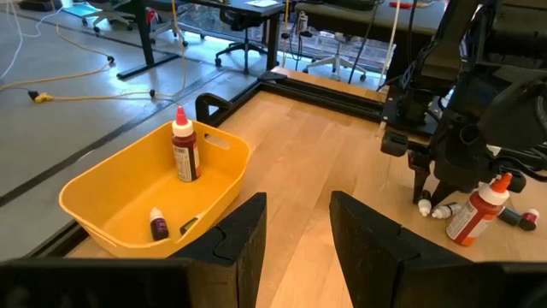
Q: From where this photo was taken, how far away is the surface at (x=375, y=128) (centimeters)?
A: 60.5 centimeters
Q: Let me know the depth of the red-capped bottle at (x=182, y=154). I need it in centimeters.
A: 40.1 centimeters
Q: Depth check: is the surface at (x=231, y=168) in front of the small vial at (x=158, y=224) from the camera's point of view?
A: no
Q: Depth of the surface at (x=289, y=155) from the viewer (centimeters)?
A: 50.7 centimeters
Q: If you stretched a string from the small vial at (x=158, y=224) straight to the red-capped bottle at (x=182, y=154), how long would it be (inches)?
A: 4.1 inches
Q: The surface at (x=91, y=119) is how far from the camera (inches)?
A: 81.0 inches
